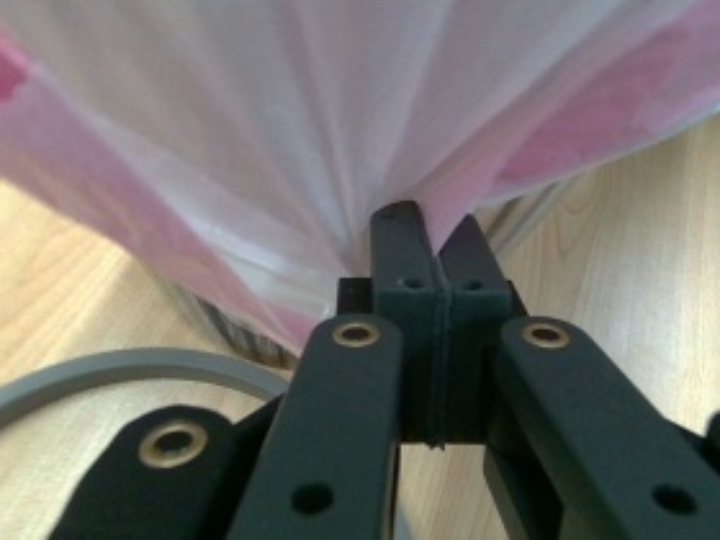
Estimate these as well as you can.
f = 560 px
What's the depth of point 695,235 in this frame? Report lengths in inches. 11.6
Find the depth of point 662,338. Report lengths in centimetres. 26.6
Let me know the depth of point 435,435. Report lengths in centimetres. 9.5
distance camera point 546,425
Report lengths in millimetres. 64
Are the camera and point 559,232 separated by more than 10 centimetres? yes
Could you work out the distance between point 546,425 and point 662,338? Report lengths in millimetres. 239
